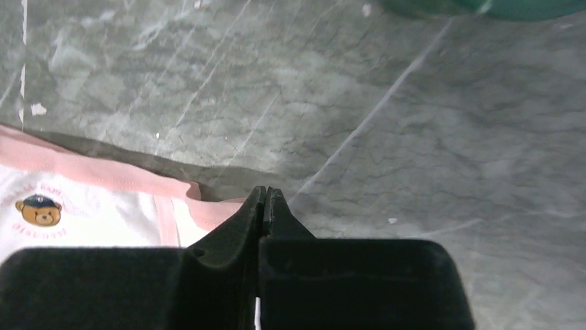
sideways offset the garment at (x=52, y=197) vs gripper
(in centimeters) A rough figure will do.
Probably 13 cm to the left.
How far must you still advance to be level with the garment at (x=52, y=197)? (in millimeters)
17 mm forward.
